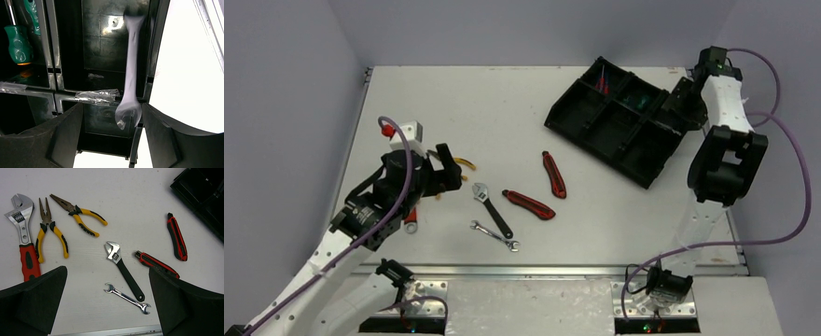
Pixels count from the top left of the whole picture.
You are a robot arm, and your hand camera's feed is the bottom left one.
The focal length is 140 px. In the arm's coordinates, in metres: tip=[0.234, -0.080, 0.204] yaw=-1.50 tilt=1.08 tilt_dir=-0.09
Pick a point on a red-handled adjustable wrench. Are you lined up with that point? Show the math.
Red-handled adjustable wrench: pixel (25, 238)
Where the gripper would land if lowered straight down: (88, 273)
Gap right in the picture: about -0.150 m
Gap up in the picture: about 0.081 m
Picture right, in the arm's axes = (cos(yaw), sin(yaw)) = (cos(-1.50), sin(-1.50)) = (0.071, -0.997)
Picture up, in the arm's axes = (-sin(yaw), cos(yaw)) = (0.997, 0.071)
Move = gap right * picture right + gap up * picture up = -0.150 * (0.071, -0.997) + 0.081 * (0.997, 0.071) = (0.070, 0.155) m
Target = tip + move = (0.234, -0.080) + (0.070, 0.155) = (0.304, 0.075) m
Length of the move = sqrt(0.070^2 + 0.155^2) = 0.170 m
Lined up (within 0.02 m)? 0.170 >= 0.02, so no
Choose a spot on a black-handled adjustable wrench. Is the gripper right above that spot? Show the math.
Black-handled adjustable wrench: pixel (124, 269)
Where the gripper would land if lowered straight down: (88, 273)
Gap right in the picture: about 0.095 m
Gap up in the picture: about 0.010 m
Picture right, in the arm's axes = (cos(yaw), sin(yaw)) = (cos(-1.50), sin(-1.50)) = (0.071, -0.997)
Picture up, in the arm's axes = (-sin(yaw), cos(yaw)) = (0.997, 0.071)
Move = gap right * picture right + gap up * picture up = 0.095 * (0.071, -0.997) + 0.010 * (0.997, 0.071) = (0.017, -0.094) m
Target = tip + move = (0.234, -0.080) + (0.017, -0.094) = (0.251, -0.174) m
Length of the move = sqrt(0.017^2 + (-0.094)^2) = 0.096 m
Lined up (within 0.02 m)? 0.096 >= 0.02, so no
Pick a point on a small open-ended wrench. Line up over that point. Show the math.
Small open-ended wrench: pixel (128, 298)
Where the gripper would land if lowered straight down: (88, 273)
Gap right in the picture: about 0.107 m
Gap up in the picture: about -0.066 m
Picture right, in the arm's axes = (cos(yaw), sin(yaw)) = (cos(-1.50), sin(-1.50)) = (0.071, -0.997)
Picture up, in the arm's axes = (-sin(yaw), cos(yaw)) = (0.997, 0.071)
Move = gap right * picture right + gap up * picture up = 0.107 * (0.071, -0.997) + (-0.066) * (0.997, 0.071) = (-0.058, -0.111) m
Target = tip + move = (0.234, -0.080) + (-0.058, -0.111) = (0.176, -0.191) m
Length of the move = sqrt((-0.058)^2 + (-0.111)^2) = 0.125 m
Lined up to begin with (within 0.02 m)? 0.125 >= 0.02, so no
